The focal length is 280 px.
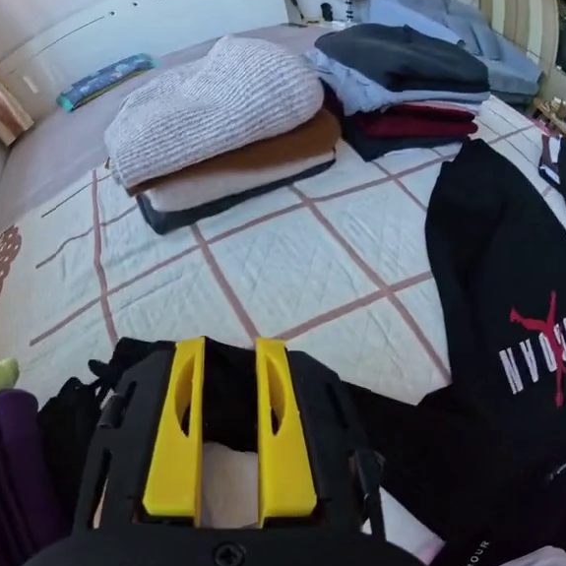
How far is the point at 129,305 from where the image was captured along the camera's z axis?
383 mm

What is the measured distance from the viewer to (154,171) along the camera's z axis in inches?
12.69

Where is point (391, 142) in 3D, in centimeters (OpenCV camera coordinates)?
(23.0, -29.1, 53.0)

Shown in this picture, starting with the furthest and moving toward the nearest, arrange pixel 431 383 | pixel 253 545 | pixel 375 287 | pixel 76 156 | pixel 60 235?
pixel 76 156
pixel 60 235
pixel 375 287
pixel 431 383
pixel 253 545

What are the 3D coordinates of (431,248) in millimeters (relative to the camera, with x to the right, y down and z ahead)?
(229, -60, 407)

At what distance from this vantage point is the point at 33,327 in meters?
0.368

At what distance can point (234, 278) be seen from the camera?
39.8cm

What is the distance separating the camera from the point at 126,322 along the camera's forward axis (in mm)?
367

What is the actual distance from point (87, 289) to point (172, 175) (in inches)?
9.79

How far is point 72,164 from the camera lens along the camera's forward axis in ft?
2.167

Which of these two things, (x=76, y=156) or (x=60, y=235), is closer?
(x=60, y=235)

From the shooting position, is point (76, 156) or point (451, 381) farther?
point (76, 156)

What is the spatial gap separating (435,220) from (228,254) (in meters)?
0.342

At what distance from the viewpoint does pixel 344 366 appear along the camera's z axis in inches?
12.73

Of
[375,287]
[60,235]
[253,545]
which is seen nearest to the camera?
[253,545]

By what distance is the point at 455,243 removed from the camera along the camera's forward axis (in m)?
0.411

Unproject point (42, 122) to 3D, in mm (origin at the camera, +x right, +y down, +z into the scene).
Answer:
(-1217, -1002, 1036)

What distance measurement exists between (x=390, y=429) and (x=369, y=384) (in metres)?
0.061

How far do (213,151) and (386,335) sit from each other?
0.325 meters

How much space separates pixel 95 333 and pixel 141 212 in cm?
23.5

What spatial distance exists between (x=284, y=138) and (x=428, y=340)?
35.4 centimetres

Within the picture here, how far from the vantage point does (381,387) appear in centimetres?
30.6

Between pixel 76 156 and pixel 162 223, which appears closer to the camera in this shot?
pixel 162 223
